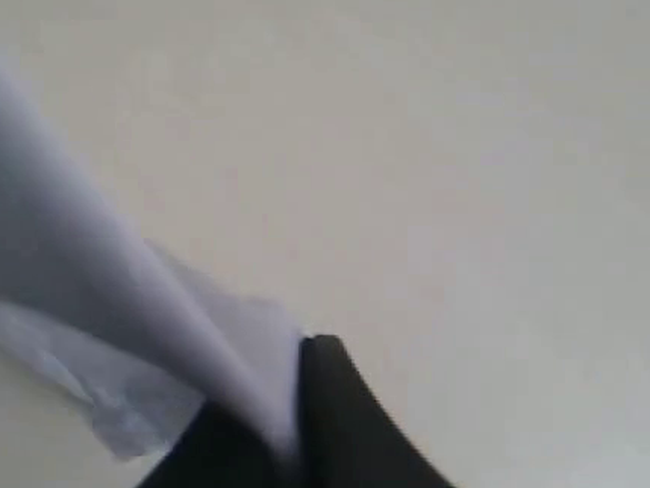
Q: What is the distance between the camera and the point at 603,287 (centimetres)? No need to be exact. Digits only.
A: 41
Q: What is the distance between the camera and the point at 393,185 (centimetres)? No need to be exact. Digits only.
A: 37
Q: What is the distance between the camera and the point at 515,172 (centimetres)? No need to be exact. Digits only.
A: 40
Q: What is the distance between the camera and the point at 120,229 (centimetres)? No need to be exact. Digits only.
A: 33
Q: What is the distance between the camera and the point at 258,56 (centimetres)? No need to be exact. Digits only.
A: 35
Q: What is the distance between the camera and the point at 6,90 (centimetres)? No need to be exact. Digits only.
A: 31
